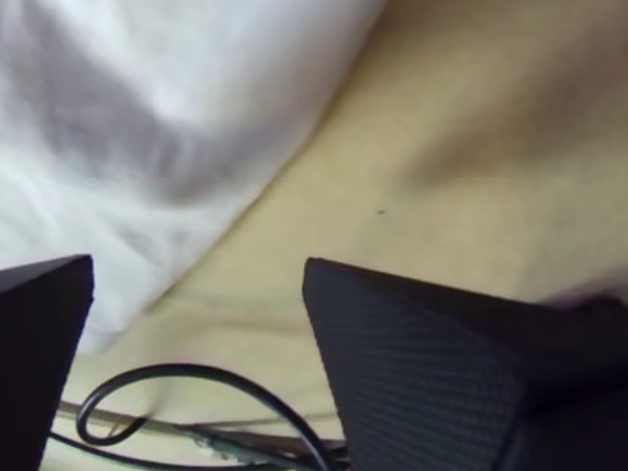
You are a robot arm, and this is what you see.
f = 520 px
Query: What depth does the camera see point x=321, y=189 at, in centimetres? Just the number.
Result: 13.1
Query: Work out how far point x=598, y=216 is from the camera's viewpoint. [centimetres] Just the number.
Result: 13.2
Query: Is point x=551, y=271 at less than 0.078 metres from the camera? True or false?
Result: false
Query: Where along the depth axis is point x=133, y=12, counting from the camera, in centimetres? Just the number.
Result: 9.4
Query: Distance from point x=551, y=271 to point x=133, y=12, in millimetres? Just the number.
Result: 135
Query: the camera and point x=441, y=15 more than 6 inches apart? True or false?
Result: false
